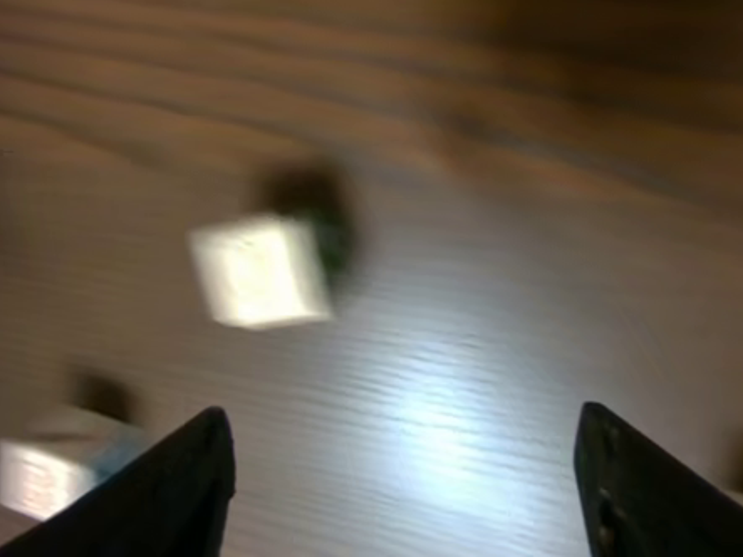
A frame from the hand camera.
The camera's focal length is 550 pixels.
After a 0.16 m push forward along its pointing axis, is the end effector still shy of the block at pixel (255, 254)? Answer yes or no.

no

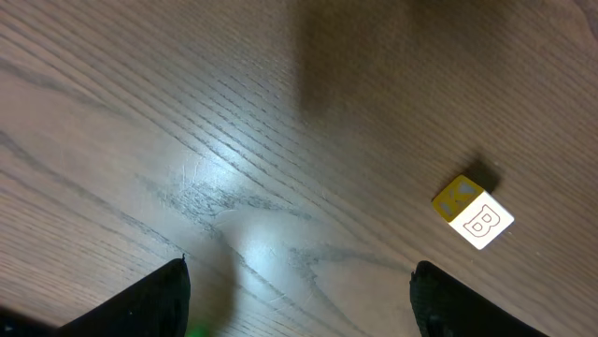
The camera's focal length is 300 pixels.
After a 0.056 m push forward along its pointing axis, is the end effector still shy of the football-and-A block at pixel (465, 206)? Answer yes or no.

yes

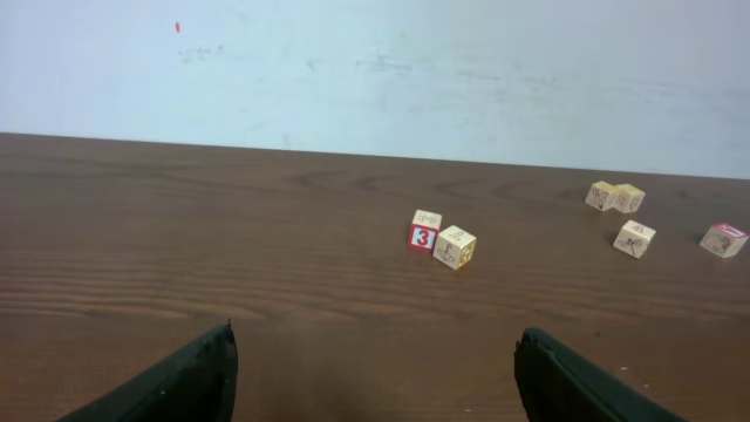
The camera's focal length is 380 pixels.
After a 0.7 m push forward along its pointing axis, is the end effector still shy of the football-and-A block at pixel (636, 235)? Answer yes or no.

no

